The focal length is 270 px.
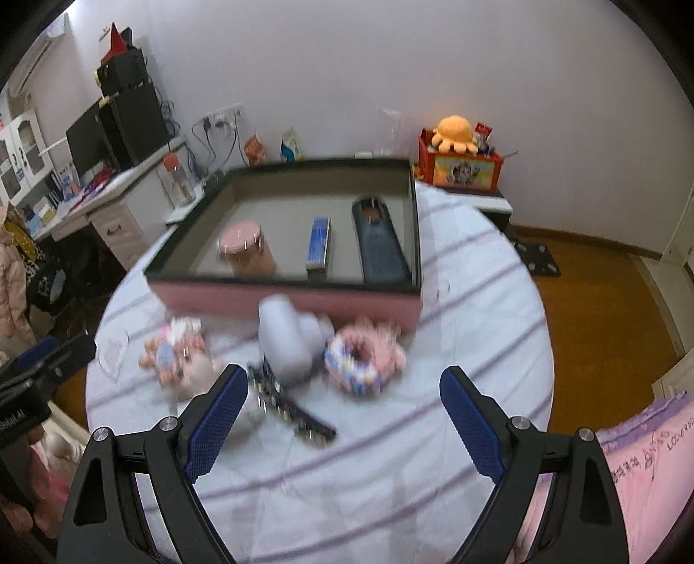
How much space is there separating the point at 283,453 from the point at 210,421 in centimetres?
11.8

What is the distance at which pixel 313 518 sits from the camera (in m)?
0.134

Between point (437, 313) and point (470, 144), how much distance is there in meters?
0.945

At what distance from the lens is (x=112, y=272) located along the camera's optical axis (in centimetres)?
142.4

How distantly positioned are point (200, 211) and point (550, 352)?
444 mm

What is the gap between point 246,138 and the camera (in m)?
1.052

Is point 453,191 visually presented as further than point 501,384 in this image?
Yes

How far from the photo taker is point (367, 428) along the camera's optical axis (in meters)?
0.176

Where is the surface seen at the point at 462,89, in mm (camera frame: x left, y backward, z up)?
(-500, -779, 868)

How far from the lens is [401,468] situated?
0.153 m

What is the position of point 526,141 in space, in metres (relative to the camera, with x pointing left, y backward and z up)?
(-0.881, -0.887, 0.743)

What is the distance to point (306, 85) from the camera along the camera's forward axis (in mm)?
850

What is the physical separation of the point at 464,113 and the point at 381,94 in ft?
1.196

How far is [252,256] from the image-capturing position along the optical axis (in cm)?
24.8

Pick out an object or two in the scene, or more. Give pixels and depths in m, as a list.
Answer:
- black comb (290, 410): 0.182 m

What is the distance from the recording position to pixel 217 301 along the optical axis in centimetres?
23.8

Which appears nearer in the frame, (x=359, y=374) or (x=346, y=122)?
(x=359, y=374)
